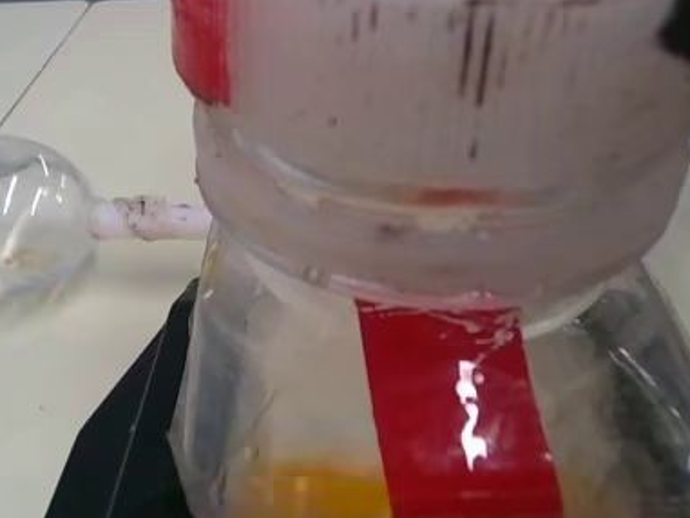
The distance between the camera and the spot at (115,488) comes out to 0.061 m.
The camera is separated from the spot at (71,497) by 0.061 m.
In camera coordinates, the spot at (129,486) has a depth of 0.061 m.
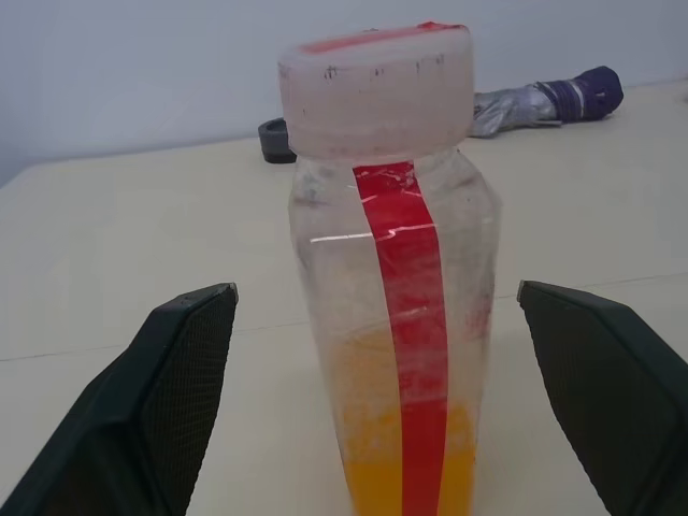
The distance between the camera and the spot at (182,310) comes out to 0.077 m.
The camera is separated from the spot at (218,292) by 0.092 m.
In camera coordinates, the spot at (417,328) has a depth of 0.094 m.
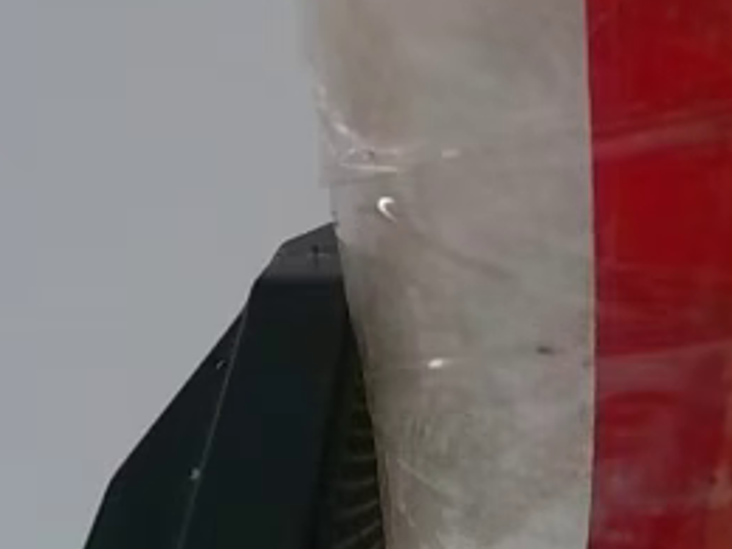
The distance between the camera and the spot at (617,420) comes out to 0.070 m.
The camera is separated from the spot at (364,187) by 0.068 m.
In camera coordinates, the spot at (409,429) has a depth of 0.076 m.
